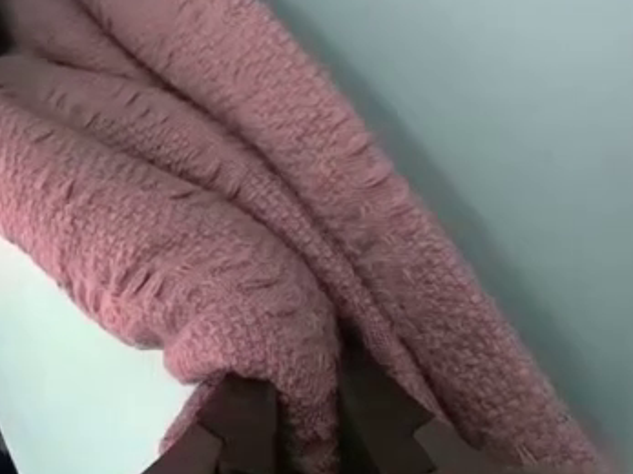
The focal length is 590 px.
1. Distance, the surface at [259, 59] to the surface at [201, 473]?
0.080 metres
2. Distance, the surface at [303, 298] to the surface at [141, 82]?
0.063 metres
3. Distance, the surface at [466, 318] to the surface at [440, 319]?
0.004 metres
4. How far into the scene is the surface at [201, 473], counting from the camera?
0.059 metres
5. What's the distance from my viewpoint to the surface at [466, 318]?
0.103 metres
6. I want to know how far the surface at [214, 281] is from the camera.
0.098 metres
